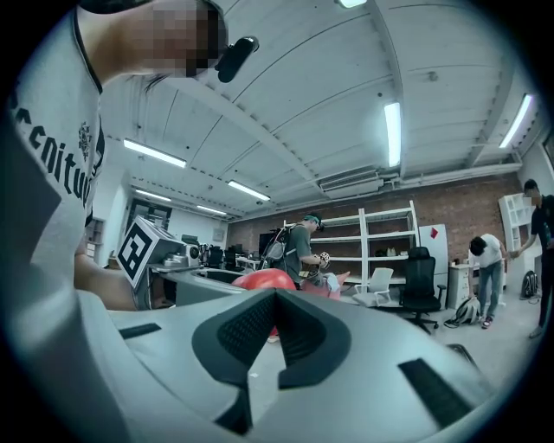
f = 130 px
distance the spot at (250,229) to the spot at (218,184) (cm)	238
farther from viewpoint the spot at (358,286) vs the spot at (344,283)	spot at (344,283)
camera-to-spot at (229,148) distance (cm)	194
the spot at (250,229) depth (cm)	508
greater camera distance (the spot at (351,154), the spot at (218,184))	spot at (218,184)
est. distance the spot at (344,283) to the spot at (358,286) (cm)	66
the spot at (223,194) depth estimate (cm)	369
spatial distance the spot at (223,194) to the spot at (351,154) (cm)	338
